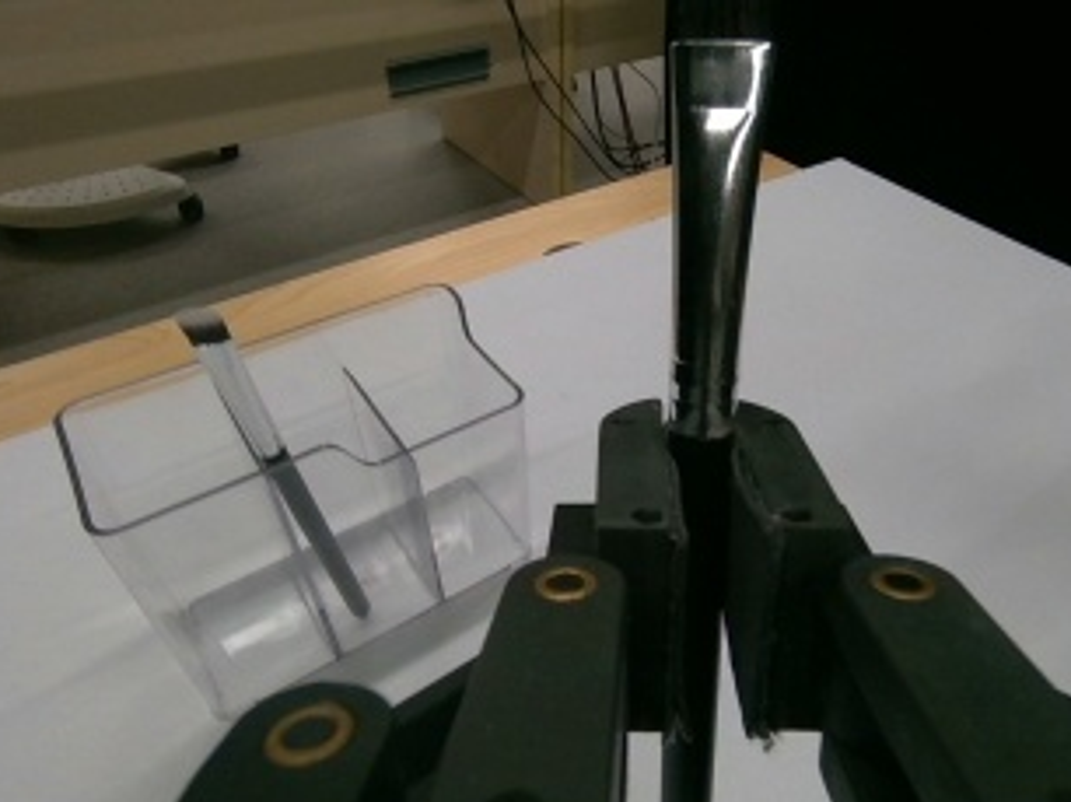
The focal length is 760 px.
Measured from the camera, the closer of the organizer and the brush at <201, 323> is the brush.
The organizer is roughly 0.129 m across.
